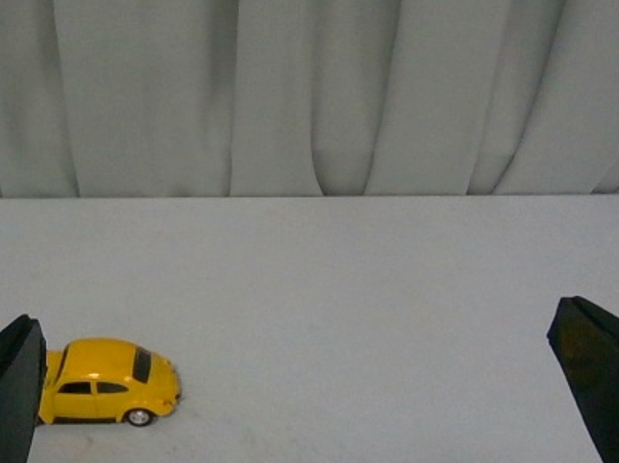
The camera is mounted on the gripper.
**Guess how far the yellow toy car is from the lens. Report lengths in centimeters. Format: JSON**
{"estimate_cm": 37.7}

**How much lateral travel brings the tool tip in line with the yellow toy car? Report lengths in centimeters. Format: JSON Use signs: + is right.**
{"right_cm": -7.2}

